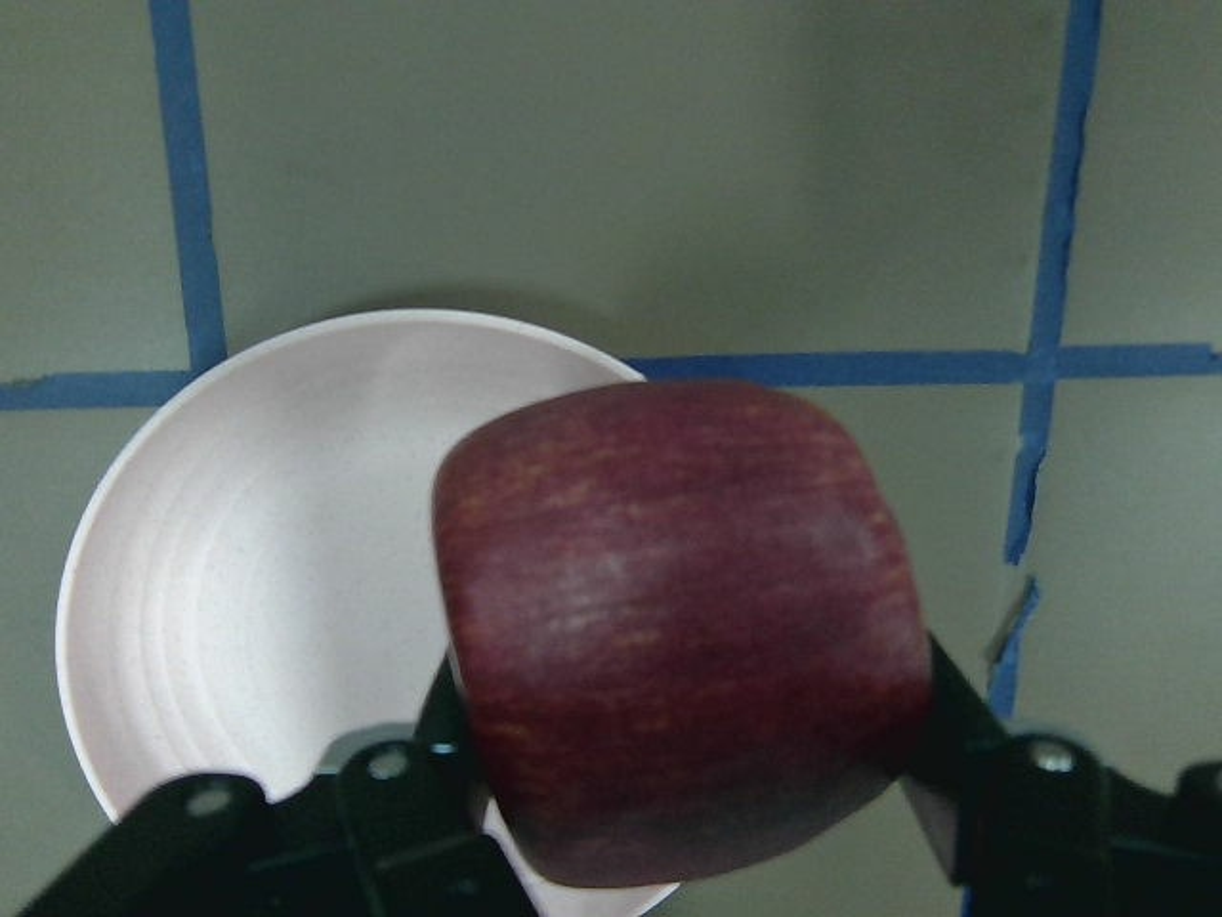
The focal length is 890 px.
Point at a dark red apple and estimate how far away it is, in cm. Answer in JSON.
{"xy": [690, 635], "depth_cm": 11.6}
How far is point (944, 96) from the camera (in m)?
0.24
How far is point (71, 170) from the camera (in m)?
0.23
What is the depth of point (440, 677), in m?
0.13
